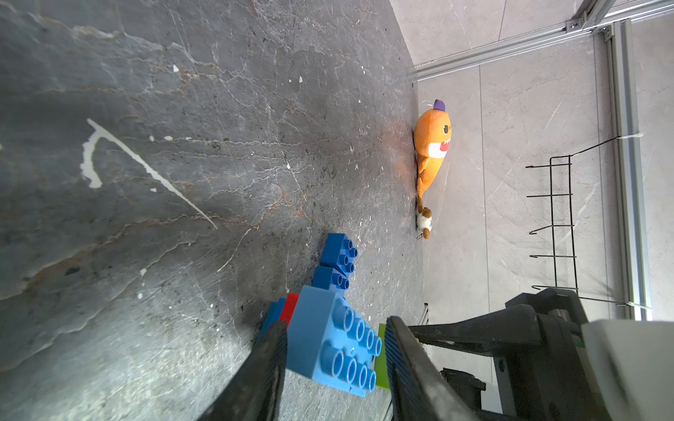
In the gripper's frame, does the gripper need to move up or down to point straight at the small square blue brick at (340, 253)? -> Down.
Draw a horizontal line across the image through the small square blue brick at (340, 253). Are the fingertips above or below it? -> Below.
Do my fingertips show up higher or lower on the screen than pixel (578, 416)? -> Higher.
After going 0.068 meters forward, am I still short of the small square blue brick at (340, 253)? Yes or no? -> Yes.
